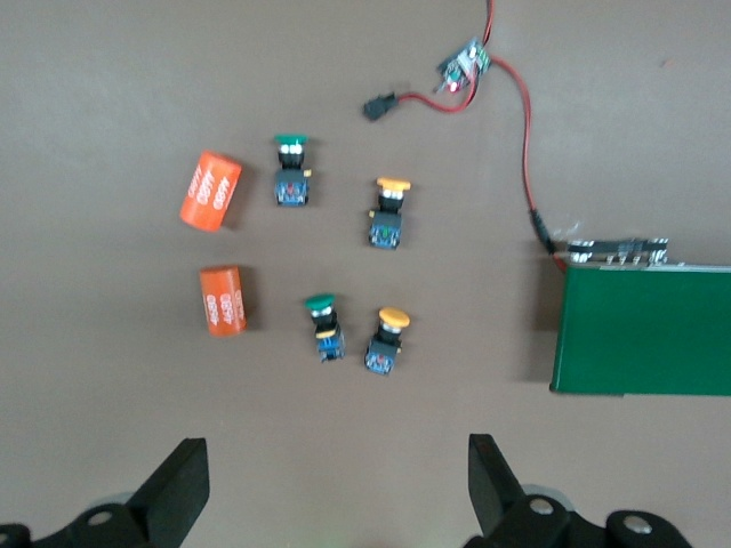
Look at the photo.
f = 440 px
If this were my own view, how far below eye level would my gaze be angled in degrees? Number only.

77

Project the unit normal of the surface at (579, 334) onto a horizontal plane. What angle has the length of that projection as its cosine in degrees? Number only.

86

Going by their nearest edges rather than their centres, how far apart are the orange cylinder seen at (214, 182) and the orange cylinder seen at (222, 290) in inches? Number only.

1.7

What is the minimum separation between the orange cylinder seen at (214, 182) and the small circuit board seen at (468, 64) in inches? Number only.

9.2

